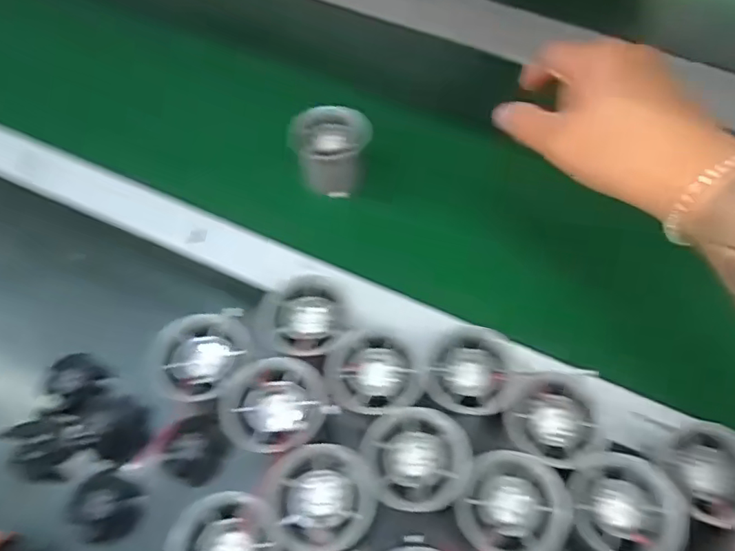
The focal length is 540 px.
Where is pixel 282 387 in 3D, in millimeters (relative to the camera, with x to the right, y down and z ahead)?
(-53, 70, 342)

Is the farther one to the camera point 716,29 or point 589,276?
point 716,29

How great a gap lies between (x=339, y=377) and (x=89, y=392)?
182mm

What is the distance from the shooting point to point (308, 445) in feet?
1.052

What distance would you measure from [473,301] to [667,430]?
0.578 ft

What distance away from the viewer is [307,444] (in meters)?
0.321

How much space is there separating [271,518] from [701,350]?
1.068 ft

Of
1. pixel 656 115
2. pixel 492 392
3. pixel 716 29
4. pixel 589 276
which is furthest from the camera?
pixel 716 29

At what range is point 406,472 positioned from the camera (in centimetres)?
31.5

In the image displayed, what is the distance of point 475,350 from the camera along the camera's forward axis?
348 mm

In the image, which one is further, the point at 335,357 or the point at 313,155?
the point at 313,155

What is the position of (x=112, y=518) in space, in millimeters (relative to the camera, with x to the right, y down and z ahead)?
(-157, 150, 342)

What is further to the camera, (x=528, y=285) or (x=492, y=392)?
(x=528, y=285)

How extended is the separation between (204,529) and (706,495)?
0.927ft

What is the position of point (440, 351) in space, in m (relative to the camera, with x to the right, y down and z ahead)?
(0.047, 0.049, 0.348)

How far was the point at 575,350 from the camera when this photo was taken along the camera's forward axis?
1.431 feet

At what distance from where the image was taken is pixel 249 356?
34.5 cm

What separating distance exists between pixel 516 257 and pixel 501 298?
37 millimetres

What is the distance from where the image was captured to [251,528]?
0.304m

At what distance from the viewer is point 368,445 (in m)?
0.319

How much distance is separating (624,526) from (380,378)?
0.162m

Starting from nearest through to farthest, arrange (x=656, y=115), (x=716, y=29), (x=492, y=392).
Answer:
(x=656, y=115) < (x=492, y=392) < (x=716, y=29)

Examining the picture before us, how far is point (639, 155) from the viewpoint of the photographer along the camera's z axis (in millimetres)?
293
